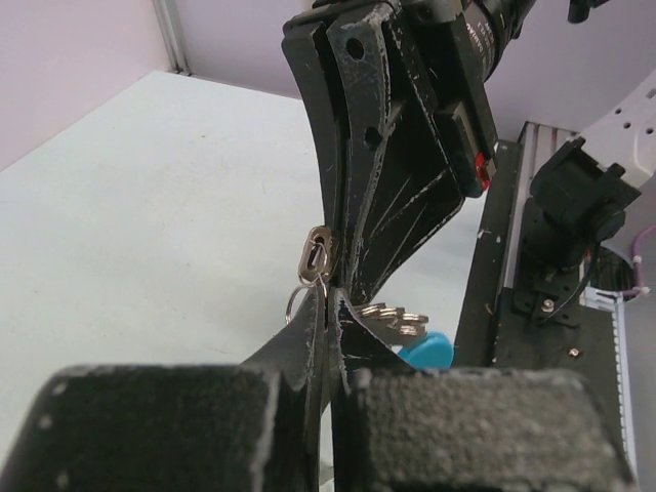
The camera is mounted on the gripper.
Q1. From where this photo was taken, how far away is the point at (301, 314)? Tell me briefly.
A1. Depth: 11.5 centimetres.

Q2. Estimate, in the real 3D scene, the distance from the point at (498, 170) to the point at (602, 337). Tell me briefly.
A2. I'd say 29.7 centimetres.

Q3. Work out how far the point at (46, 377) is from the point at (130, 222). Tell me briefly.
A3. About 21.7 centimetres apart.

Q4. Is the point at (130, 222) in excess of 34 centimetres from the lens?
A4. Yep.

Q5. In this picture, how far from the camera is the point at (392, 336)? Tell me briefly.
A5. I'd estimate 18.0 centimetres.

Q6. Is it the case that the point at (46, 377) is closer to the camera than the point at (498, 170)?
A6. Yep.

